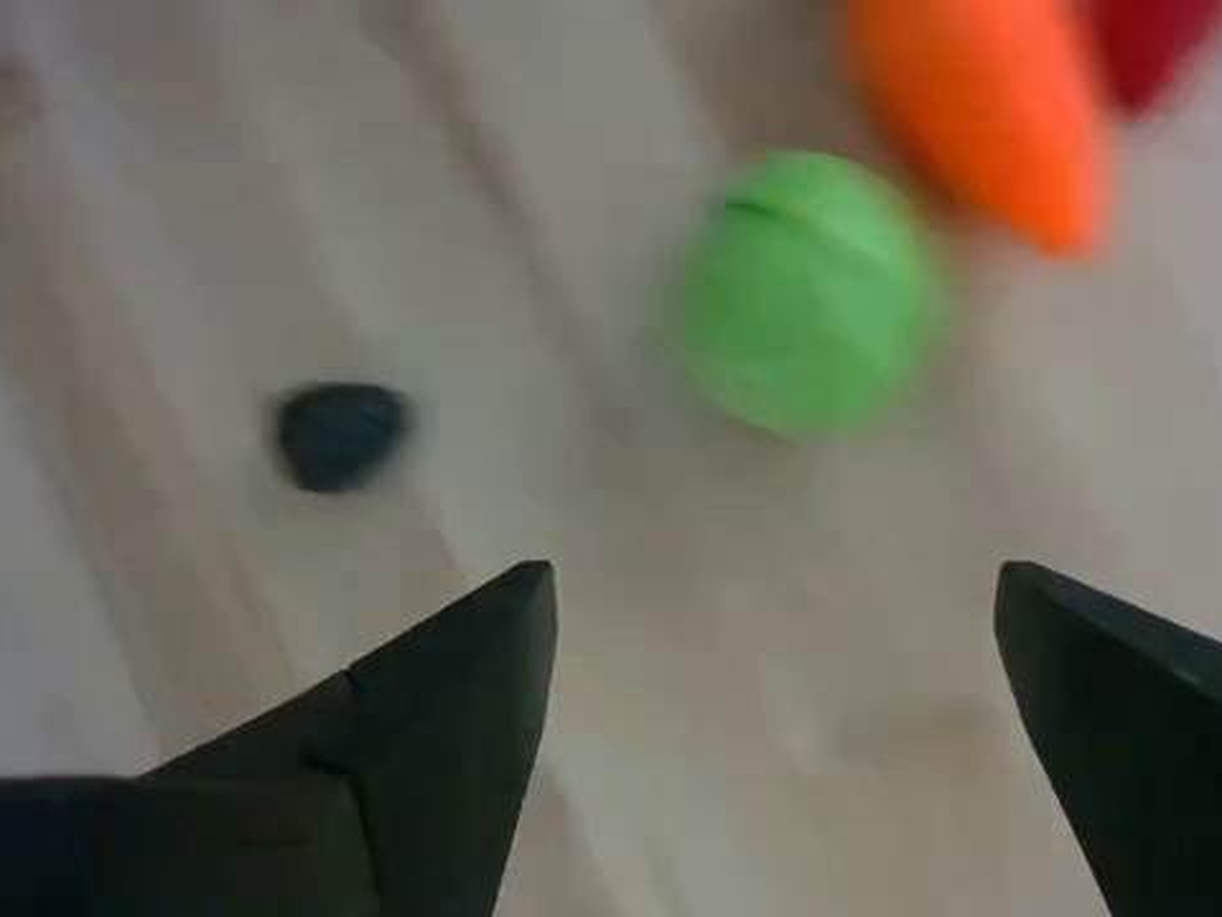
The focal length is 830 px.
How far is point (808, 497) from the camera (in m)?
0.183
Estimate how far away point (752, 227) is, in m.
0.145
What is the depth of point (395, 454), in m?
0.187
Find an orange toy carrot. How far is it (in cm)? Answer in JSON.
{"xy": [976, 75], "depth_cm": 15.1}
